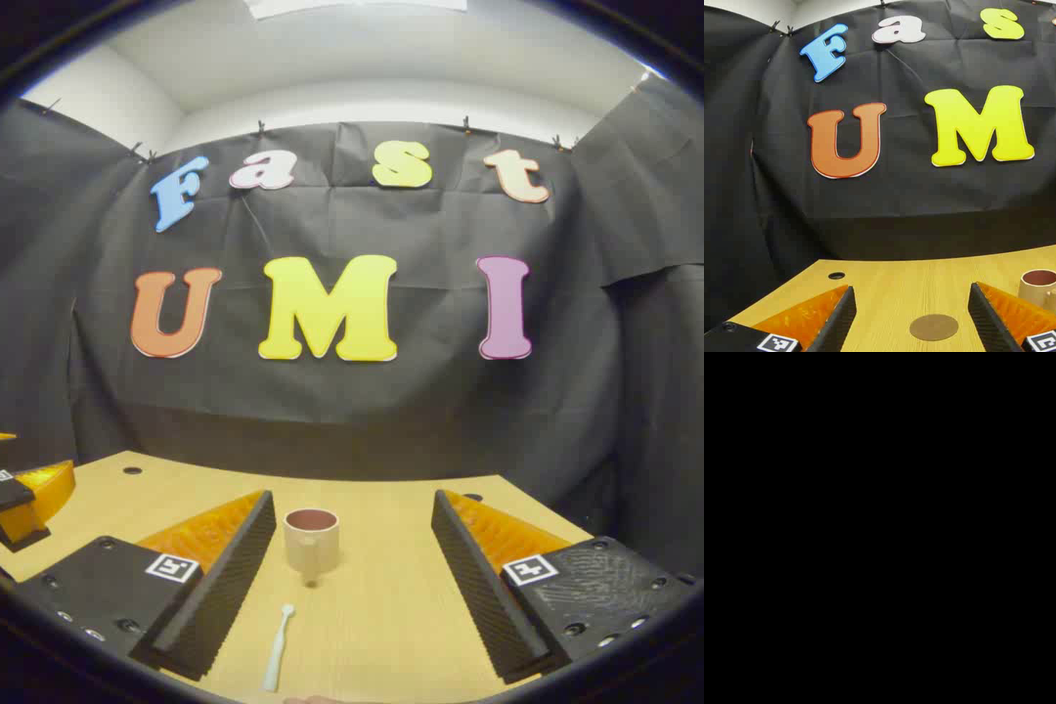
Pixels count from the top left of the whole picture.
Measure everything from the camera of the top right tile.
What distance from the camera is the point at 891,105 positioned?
0.733 meters

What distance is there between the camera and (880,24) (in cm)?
78.8

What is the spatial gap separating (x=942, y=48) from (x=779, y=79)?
66.1cm

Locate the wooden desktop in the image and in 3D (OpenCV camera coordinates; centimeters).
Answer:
(903, 289), at (4.6, 30.3, 47.6)

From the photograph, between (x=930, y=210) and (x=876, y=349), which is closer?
(x=876, y=349)

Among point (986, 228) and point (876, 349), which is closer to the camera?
point (876, 349)

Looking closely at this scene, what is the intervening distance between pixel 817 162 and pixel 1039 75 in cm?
86.0

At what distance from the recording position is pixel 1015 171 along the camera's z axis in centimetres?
61.2

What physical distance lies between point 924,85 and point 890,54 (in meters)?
0.216

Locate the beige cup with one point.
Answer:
[1040, 289]

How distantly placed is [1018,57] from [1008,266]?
82.6 centimetres

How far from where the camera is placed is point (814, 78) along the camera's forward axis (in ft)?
2.684

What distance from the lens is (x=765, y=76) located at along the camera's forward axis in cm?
83.2

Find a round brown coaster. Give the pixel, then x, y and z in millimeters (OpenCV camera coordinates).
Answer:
(934, 327), at (83, 299, 310)

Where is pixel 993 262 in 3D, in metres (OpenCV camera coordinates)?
(0.322, 0.279, 0.554)

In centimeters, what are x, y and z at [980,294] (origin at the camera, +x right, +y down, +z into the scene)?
(5.7, 7.9, 10.7)

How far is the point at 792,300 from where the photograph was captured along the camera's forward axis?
0.436 meters

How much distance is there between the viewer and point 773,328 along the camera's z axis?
80 mm

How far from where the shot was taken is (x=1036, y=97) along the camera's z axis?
1.976 ft
